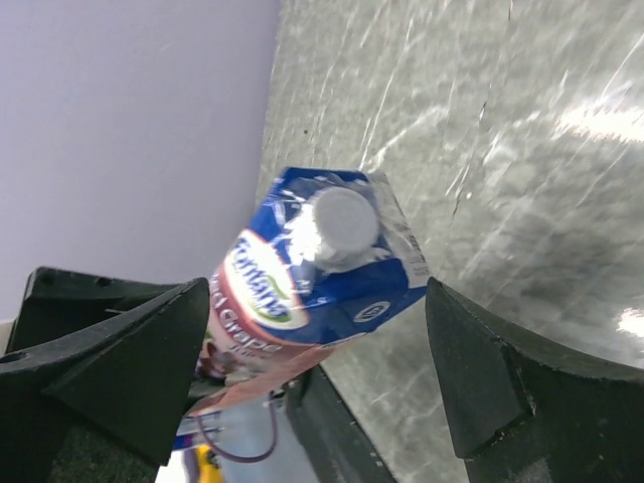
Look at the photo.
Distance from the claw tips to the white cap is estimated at 3 cm.
